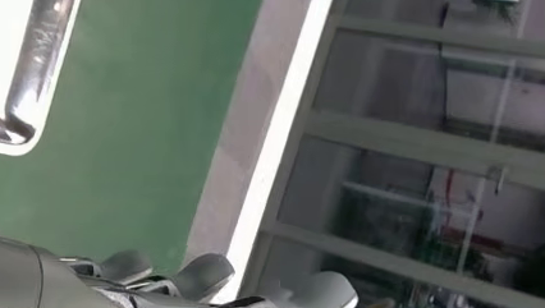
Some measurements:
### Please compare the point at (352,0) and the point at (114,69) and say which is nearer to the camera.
the point at (114,69)

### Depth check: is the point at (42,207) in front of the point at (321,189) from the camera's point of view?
yes

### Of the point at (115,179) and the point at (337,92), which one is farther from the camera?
the point at (337,92)

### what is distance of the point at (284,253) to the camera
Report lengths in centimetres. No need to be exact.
around 255 centimeters

